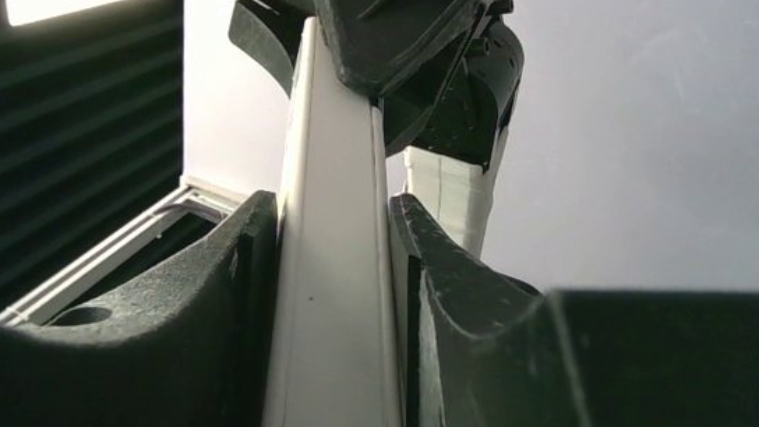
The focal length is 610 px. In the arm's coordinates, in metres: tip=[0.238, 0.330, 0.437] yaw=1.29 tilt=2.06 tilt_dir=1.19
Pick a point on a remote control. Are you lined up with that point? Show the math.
Remote control: pixel (335, 253)
Going straight down, the gripper lands at: (340, 208)
Offset right in the image ≈ -0.016 m
Offset up in the image ≈ -0.007 m
Image right, in the arm's axes = (cos(yaw), sin(yaw)) = (cos(1.29), sin(1.29)) = (0.277, 0.961)
Image up, in the arm's axes = (-sin(yaw), cos(yaw)) = (-0.961, 0.277)
Move = offset right × image right + offset up × image up = -0.016 × (0.277, 0.961) + (-0.007) × (-0.961, 0.277) = (0.002, -0.017) m
Goal = tip + move = (0.238, 0.330) + (0.002, -0.017) = (0.240, 0.313) m
Distance to move = √(0.002² + (-0.017)²) = 0.017 m
Lined up (within 0.02 m)? 0.017 < 0.02, so yes
